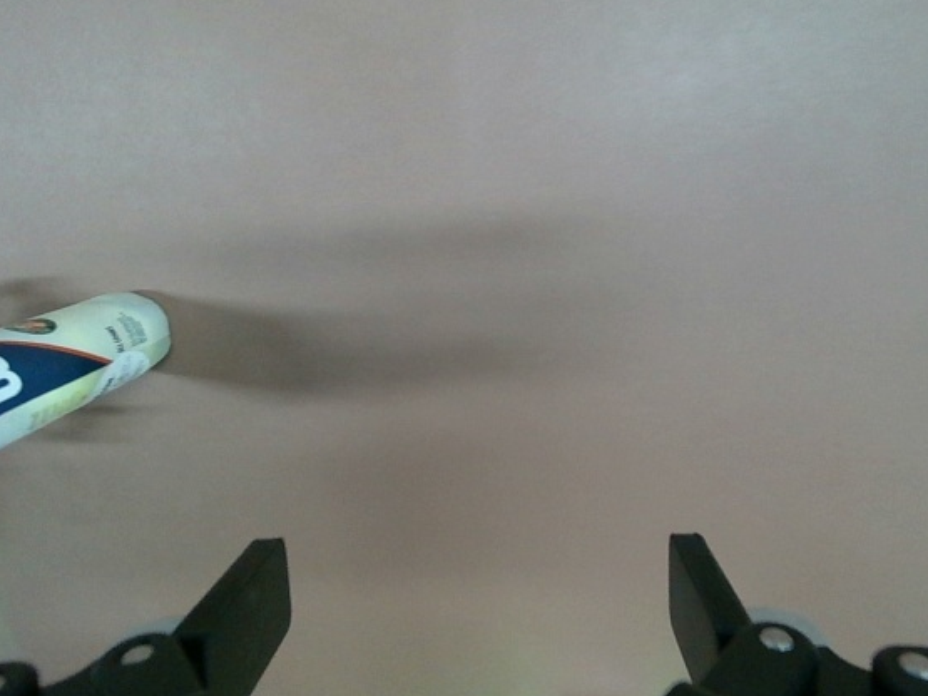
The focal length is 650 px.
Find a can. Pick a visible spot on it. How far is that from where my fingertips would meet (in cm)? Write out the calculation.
Where the fingertips would meet: at (479, 548), depth ≈ 16.4 cm
Can: at (56, 360), depth ≈ 44.2 cm
Ahead = object depth - fingertip depth = 44.2 - 16.4 = 27.8 cm
Right of the fingertips ≈ -31.1 cm
Down from the fingertips ≈ -2.6 cm
Distance = √(ahead² + right² + down²) = √(27.8² + (-31.1)² + (-2.6)²) = 41.8 cm
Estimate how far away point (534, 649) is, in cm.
61.3
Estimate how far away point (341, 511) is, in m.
0.593
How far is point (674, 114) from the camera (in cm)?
47.9
